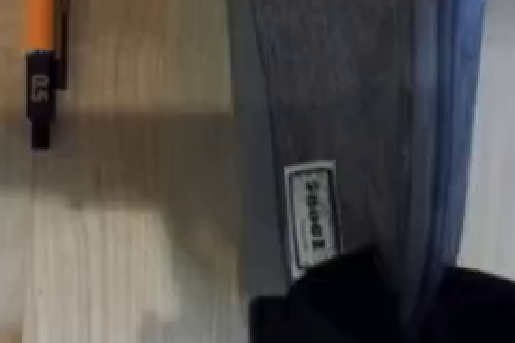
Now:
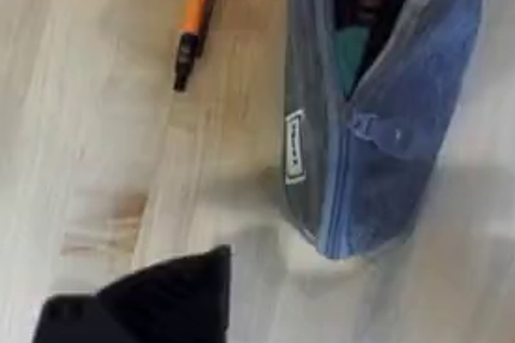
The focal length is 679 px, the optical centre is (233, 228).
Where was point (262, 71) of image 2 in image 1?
[170, 96]
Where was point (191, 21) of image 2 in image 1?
[38, 33]
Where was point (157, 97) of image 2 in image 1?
[4, 164]
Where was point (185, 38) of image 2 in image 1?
[34, 60]
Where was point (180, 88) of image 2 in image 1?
[42, 145]
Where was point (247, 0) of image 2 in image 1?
out of view
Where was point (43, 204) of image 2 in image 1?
out of view
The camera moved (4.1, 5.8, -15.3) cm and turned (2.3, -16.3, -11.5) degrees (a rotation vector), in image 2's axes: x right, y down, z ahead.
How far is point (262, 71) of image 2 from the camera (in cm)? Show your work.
Same point in image 1: (170, 96)
Lens distortion: small
Without the rotation = (170, 96) rotated by (-2.3, 16.3, 11.5) degrees = (389, 131)
Disparity in x = 389 - 262 = 127 px
Pixels from centre = 389 - 233 = 156 px
Depth = (focal length · move right - pixels from centre · move ahead) / disparity = (679 · 4.1 - 156 · (-15.3)) / 127 = (2783.9 - (-2386.8)) / 127 = 5170.7 / 127 = 40.7 cm
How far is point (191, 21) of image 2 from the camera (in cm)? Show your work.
Same point in image 1: (38, 33)
Lens distortion: small
Without the rotation = (38, 33) rotated by (-2.3, 16.3, 11.5) degrees = (274, 53)
Disparity in x = 274 - 191 = 83 px
Pixels from centre = 274 - 233 = 41 px
Depth = (focal length · move right - pixels from centre · move ahead) / disparity = (679 · 4.1 - 41 · (-15.3)) / 83 = (2783.9 - (-627.3)) / 83 = 3411.2 / 83 = 41.1 cm
